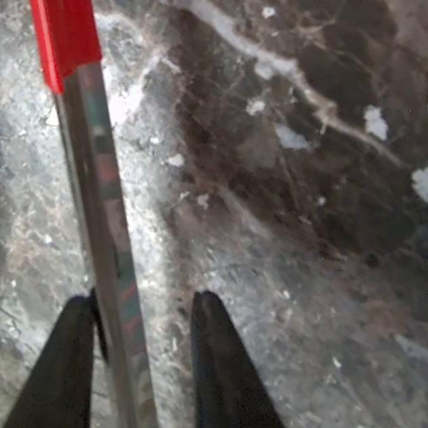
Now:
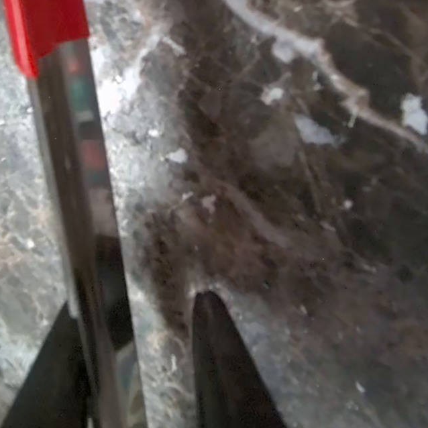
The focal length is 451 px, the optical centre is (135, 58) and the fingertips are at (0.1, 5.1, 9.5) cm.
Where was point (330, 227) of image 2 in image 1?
[307, 221]
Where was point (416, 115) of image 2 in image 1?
[376, 124]
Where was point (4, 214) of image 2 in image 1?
[25, 213]
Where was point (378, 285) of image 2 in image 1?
[350, 271]
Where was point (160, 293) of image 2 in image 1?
[162, 281]
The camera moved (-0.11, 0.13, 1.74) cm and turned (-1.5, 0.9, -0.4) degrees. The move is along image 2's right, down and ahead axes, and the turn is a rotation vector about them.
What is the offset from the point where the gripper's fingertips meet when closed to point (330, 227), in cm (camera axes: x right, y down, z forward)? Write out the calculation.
Same point in image 1: (307, 221)
Lens distortion: small
Without the rotation = (307, 221) rotated by (1.5, -0.9, 0.4) degrees = (296, 208)
Parallax in x = 296 - 330 = -34 px
Pixels from centre = 296 - 135 = 161 px
Depth = (focal length * move right - pixels from centre * move ahead) / parallax = (451 * (-0.11) - 161 * 1.74) / (-34) = (-49.61 - 280.14) / (-34) = -329.75 / (-34) = 9.7 cm
Right of the camera ≈ 4.2 cm
Down from the camera ≈ 3.4 cm
Offset = (right, down, depth) - fingertips = (4.2, 3.4, 9.7) - (0.1, 5.1, 9.5) = (4.1, -1.7, 0.2) cm
If I closed now, would that point be between the fingertips? maybe
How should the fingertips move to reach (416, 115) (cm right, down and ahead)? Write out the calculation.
Same point in image 1: (376, 124)
Lens distortion: small
Without the rotation = (376, 124) rotated by (1.5, -0.9, 0.4) degrees = (366, 113)
Parallax in x = 366 - 416 = -50 px
Pixels from centre = 366 - 135 = 231 px
Depth = (focal length * move right - pixels from centre * move ahead) / parallax = (451 * (-0.11) - 231 * 1.74) / (-50) = (-49.61 - 401.94) / (-50) = -451.55 / (-50) = 9.0 cm
Right of the camera = (x - centre x) * depth / focal length = (416 - 135) * 9.0 / 451 = 5.6 cm
Down from the camera = (y - centre y) * depth / focal length = (115 - 58) * 9.0 / 451 = 1.1 cm
Offset = (right, down, depth) - fingertips = (5.6, 1.1, 9.0) - (0.1, 5.1, 9.5) = (5.5, -4.0, -0.5) cm
If I closed now, would that point be between the fingertips? no
